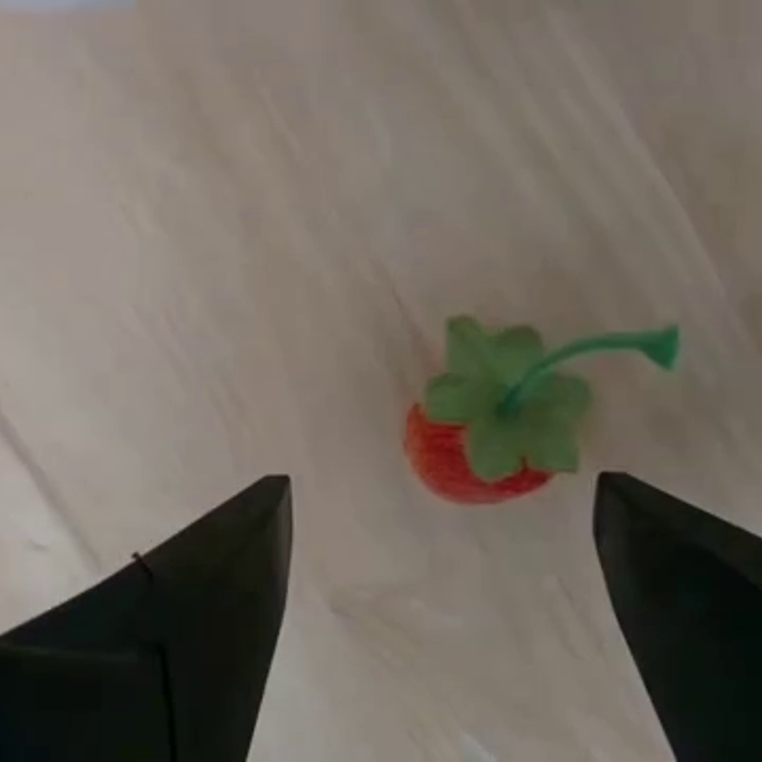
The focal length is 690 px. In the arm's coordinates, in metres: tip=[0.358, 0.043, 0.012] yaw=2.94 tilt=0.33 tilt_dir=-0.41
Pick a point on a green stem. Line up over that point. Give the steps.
Green stem: pixel (652, 341)
Where the gripper would land: (445, 496)
Offset right in the image ≈ 0.029 m
Offset up in the image ≈ 0.024 m
Image right, in the arm's axes = (cos(yaw), sin(yaw)) = (cos(2.94), sin(2.94)) = (-0.980, 0.200)
Image up, in the arm's axes = (-sin(yaw), cos(yaw)) = (-0.200, -0.980)
Move = offset right * image right + offset up * image up = 0.029 * (-0.980, 0.200) + 0.024 * (-0.200, -0.980) = (-0.033, -0.018) m
New position = tip + move = (0.358, 0.043) + (-0.033, -0.018) = (0.325, 0.025) m
Distance to move = sqrt((-0.033)^2 + (-0.018)^2) = 0.038 m
Lined up before the move (within 0.02 m)? 0.038 >= 0.02, so no
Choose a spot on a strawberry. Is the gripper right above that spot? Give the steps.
Strawberry: pixel (492, 424)
Where the gripper would land: (445, 496)
Offset right in the image ≈ 0.007 m
Offset up in the image ≈ 0.013 m
Image right, in the arm's axes = (cos(yaw), sin(yaw)) = (cos(2.94), sin(2.94)) = (-0.980, 0.200)
Image up, in the arm's axes = (-sin(yaw), cos(yaw)) = (-0.200, -0.980)
Move = offset right * image right + offset up * image up = 0.007 * (-0.980, 0.200) + 0.013 * (-0.200, -0.980) = (-0.009, -0.011) m
New position = tip + move = (0.358, 0.043) + (-0.009, -0.011) = (0.349, 0.032) m
Distance to move = sqrt((-0.009)^2 + (-0.011)^2) = 0.014 m
Lined up (within 0.02 m)? 0.014 < 0.02, so yes
